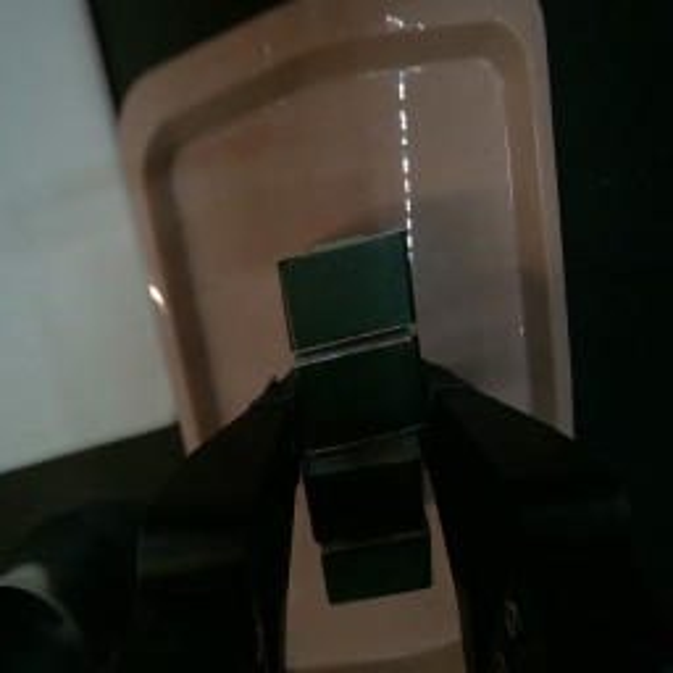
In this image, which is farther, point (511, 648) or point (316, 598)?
point (316, 598)

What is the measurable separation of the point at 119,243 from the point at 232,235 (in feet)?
0.16

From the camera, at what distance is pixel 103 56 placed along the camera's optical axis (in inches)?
6.28

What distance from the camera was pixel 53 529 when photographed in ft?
0.61

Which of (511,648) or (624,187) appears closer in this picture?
(511,648)

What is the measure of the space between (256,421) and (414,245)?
96 mm

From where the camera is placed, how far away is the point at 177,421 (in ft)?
0.60

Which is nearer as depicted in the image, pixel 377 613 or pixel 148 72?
pixel 148 72

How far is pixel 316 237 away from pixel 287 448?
83mm

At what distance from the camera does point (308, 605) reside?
0.651ft

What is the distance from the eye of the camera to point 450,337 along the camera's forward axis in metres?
0.18

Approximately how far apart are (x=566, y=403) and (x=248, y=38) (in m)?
0.17

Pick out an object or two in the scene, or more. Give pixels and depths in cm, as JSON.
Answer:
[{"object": "pink tray", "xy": [198, 240], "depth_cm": 17.1}]

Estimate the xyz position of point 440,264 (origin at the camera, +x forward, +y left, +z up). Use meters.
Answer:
(0.171, -0.042, 0.023)

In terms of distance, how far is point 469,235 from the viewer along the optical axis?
16.9 centimetres

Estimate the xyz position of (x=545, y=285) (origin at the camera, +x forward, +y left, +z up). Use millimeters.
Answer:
(166, -84, 16)

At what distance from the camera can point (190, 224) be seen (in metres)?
0.17

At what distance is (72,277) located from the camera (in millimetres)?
174
